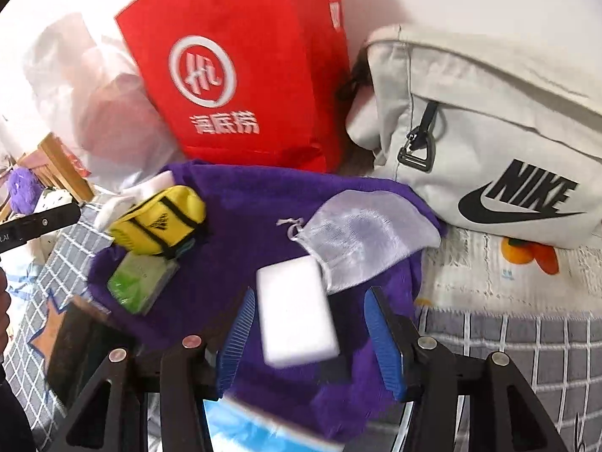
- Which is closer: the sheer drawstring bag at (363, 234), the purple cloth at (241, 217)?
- the sheer drawstring bag
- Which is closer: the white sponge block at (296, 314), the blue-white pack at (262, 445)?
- the blue-white pack
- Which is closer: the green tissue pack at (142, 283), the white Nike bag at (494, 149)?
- the white Nike bag
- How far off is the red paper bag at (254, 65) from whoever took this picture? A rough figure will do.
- approximately 8 in
